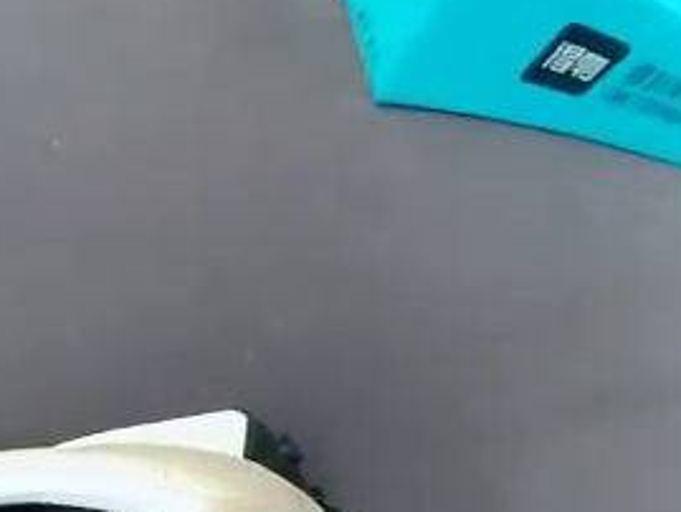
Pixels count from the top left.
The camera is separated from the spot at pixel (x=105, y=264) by 21.8 cm.
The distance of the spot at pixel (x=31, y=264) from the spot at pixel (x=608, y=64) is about 33.3 cm.
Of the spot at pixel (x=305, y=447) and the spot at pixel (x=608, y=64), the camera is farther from the spot at pixel (x=608, y=64).
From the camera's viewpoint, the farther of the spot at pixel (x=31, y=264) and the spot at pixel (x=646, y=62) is the spot at pixel (x=646, y=62).
